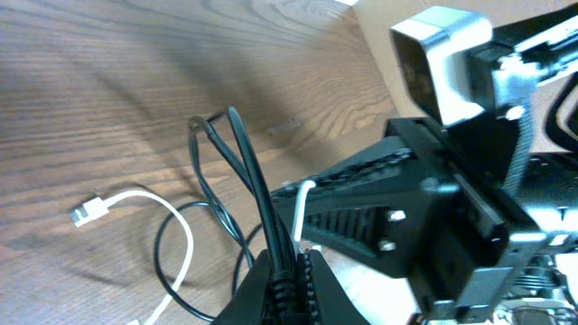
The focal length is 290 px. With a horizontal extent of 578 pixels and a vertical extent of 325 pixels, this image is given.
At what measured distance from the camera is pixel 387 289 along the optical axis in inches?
21.26

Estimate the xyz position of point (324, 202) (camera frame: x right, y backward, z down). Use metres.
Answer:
(0.016, -0.141, 0.019)

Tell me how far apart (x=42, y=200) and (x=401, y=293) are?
0.577 metres

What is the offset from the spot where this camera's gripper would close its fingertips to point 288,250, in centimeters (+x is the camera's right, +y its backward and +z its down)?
(0.0, 1.1, -0.9)

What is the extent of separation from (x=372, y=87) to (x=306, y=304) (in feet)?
2.544

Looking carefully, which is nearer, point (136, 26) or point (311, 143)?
point (136, 26)

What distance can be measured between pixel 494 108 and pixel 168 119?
1.045 feet

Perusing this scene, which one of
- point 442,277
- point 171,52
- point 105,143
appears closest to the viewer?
point 442,277

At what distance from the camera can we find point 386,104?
0.812 m

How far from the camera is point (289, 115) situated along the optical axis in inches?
19.58

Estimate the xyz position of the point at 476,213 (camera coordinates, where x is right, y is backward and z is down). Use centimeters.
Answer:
(7.7, -12.1, 2.1)

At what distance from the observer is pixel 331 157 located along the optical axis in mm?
546

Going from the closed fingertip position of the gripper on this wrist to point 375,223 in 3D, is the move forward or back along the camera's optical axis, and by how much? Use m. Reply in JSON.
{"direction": "forward", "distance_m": 0.051}

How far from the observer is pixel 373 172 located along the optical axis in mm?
147

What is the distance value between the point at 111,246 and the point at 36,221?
5.8cm

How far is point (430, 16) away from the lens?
0.123 meters

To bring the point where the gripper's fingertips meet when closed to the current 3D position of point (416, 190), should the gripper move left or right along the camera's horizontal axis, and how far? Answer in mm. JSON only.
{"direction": "right", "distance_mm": 56}

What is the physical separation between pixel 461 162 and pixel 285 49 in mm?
469

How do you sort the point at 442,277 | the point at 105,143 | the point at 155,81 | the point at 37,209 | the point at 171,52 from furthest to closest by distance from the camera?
the point at 171,52, the point at 155,81, the point at 105,143, the point at 37,209, the point at 442,277

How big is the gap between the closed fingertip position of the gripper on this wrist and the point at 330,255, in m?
0.384

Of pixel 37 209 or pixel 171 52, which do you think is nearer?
pixel 37 209

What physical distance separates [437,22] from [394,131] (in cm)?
6.8

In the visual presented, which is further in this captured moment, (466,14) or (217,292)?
(217,292)

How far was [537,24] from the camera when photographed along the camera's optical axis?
105mm

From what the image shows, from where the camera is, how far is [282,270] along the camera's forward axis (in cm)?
7.9

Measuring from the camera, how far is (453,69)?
0.108 meters

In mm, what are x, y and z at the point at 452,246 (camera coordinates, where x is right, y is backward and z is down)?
(71, -129, 37)
